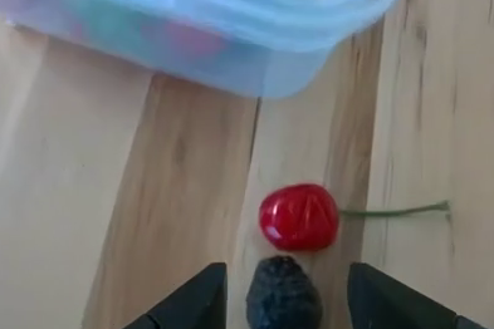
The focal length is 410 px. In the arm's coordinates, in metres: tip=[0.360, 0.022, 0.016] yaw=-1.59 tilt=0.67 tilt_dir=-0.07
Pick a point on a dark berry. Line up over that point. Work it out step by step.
Dark berry: pixel (283, 299)
Where the gripper would land: (291, 290)
Error right in the picture ≈ -0.003 m
Error up in the picture ≈ -0.002 m
Picture right, in the arm's axes = (cos(yaw), sin(yaw)) = (cos(-1.59), sin(-1.59)) = (-0.019, -1.000)
Picture up, in the arm's axes = (-sin(yaw), cos(yaw)) = (1.000, -0.019)
Move = error right × picture right + error up × picture up = -0.003 × (-0.019, -1.000) + (-0.002) × (1.000, -0.019) = (-0.002, 0.003) m
Target = tip + move = (0.360, 0.022) + (-0.002, 0.003) = (0.358, 0.025) m
Distance to move = √((-0.002)² + 0.003²) = 0.004 m
Lined up already (within 0.02 m)? 0.004 < 0.02, so yes
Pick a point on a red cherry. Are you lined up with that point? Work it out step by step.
Red cherry: pixel (299, 219)
Where the gripper would land: (291, 290)
Error right in the picture ≈ 0.003 m
Error up in the picture ≈ 0.022 m
Picture right, in the arm's axes = (cos(yaw), sin(yaw)) = (cos(-1.59), sin(-1.59)) = (-0.019, -1.000)
Picture up, in the arm's axes = (-sin(yaw), cos(yaw)) = (1.000, -0.019)
Move = error right × picture right + error up × picture up = 0.003 × (-0.019, -1.000) + 0.022 × (1.000, -0.019) = (0.022, -0.003) m
Target = tip + move = (0.360, 0.022) + (0.022, -0.003) = (0.382, 0.019) m
Distance to move = √(0.022² + (-0.003)²) = 0.022 m
Lined up (within 0.02 m)? 0.022 ≥ 0.02, so no
